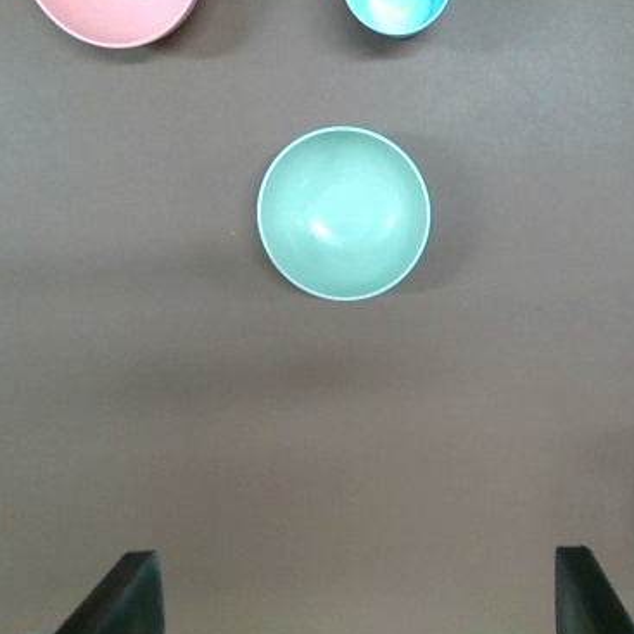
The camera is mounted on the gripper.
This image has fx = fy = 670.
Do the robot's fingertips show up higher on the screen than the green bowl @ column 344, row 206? no
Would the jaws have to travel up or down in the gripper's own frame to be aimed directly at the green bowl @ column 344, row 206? up
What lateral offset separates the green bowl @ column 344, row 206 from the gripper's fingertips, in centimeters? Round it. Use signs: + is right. -4
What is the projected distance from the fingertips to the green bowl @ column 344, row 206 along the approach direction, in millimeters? 421
